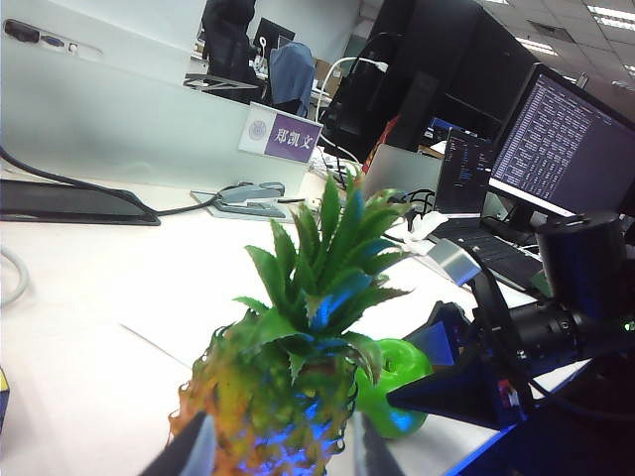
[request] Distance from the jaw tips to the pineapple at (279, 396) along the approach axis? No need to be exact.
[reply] 10 cm more.
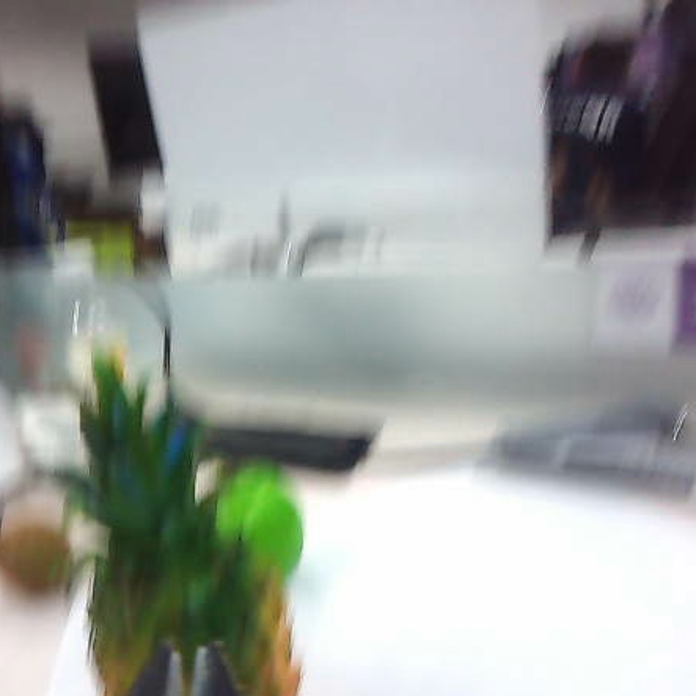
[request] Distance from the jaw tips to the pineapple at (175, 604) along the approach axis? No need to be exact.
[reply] 15 cm more.
